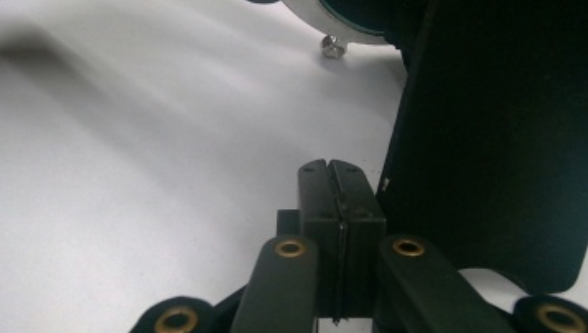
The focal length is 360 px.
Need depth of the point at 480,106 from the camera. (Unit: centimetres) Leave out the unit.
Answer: 10.4
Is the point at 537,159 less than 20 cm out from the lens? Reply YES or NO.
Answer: YES
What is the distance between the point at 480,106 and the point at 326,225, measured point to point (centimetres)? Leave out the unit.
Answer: 6.4
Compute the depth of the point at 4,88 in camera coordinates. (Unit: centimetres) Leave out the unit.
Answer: 16.4
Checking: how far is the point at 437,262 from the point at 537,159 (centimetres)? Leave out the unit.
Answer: 6.9
